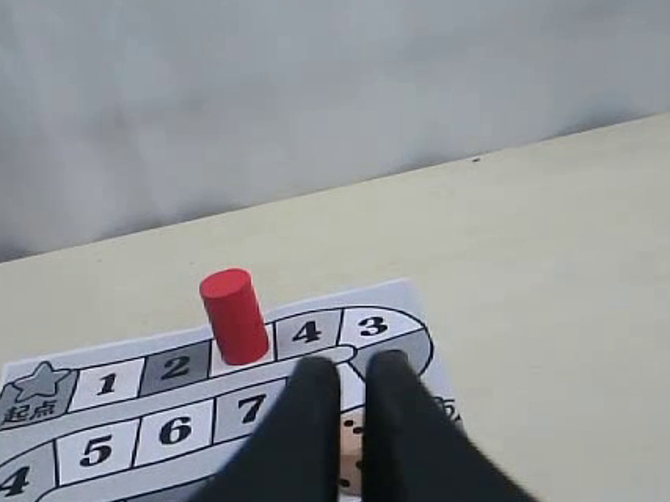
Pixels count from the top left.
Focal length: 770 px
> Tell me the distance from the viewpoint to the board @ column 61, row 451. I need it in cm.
46.7
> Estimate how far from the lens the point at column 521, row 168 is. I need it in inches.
26.8
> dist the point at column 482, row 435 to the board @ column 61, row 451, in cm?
24.9
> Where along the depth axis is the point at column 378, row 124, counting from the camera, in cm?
70.8
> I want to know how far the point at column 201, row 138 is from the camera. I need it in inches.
27.6
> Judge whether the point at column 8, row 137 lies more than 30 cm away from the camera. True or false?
true
